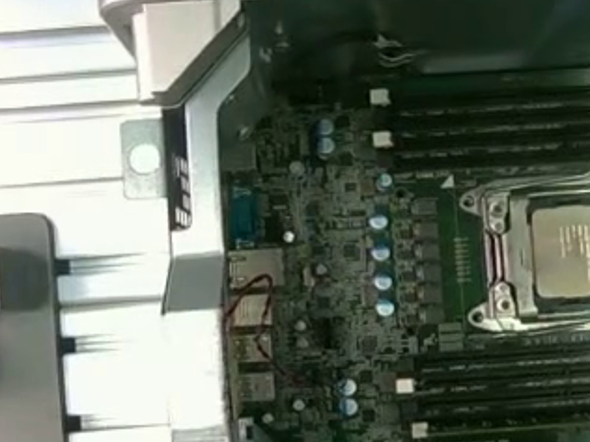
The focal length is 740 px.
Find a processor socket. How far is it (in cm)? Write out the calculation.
Location: (566, 235)
Edge pixels: (561, 175), (573, 328)
Apparent size = sqrt((573 - 561)^2 + (328 - 175)^2) = 153 px
Real size: about 7.4 cm
Depth = focal length * real size / apparent size = 740 * 7.4 / 153 = 35.8 cm
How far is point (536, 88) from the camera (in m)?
0.359
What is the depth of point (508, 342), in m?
0.356
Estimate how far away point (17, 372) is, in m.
0.366
